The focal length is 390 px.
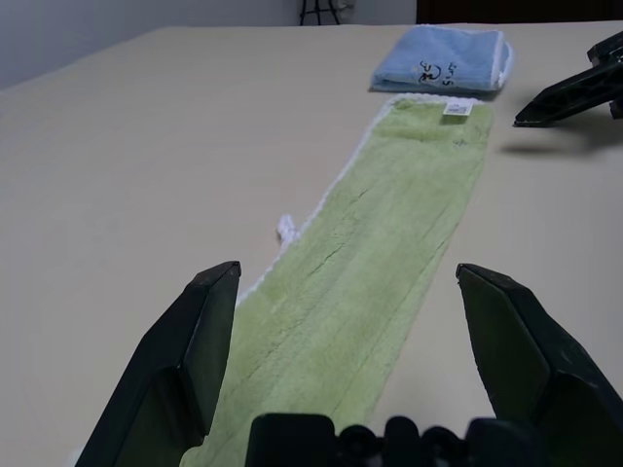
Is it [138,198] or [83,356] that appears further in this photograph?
[138,198]

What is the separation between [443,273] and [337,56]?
53.3 centimetres

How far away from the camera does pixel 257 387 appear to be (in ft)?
0.693

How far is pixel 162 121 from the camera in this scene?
565mm

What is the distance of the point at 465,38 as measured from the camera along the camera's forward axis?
0.510 meters

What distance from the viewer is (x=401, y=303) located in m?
0.245

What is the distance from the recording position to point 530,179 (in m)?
0.332

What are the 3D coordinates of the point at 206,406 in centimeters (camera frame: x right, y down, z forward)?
(-2.5, 3.9, 8.9)

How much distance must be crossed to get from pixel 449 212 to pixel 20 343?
13.24 inches

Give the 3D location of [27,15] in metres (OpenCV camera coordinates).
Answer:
(-0.605, -0.476, 0.800)

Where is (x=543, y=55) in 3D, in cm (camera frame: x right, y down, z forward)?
(32.7, -26.1, 53.8)

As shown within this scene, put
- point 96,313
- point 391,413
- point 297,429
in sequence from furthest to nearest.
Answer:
1. point 96,313
2. point 391,413
3. point 297,429

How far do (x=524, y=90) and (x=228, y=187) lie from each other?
375 millimetres

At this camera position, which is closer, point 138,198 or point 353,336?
point 353,336

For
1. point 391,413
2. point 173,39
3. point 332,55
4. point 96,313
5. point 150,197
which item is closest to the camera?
point 391,413

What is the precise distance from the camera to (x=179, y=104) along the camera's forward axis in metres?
0.609

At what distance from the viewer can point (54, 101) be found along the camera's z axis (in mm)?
720

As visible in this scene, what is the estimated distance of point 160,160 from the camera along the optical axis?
0.465 metres

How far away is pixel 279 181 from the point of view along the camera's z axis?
1.256ft

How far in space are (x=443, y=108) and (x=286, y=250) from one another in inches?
10.43

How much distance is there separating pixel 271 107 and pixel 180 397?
50.8cm

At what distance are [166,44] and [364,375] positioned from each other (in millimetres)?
1004

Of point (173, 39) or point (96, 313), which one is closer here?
point (96, 313)
